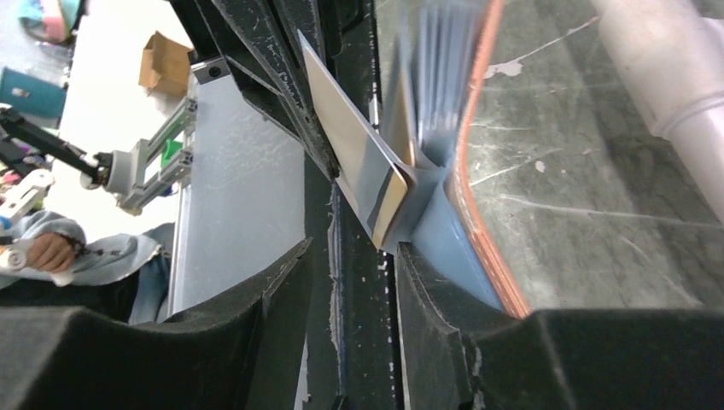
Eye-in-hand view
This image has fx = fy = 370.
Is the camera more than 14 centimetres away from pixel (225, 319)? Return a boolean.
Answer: false
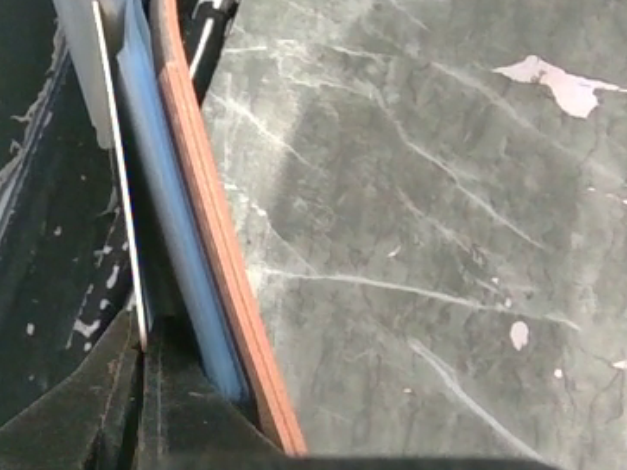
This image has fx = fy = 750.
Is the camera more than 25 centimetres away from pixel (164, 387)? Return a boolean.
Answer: false
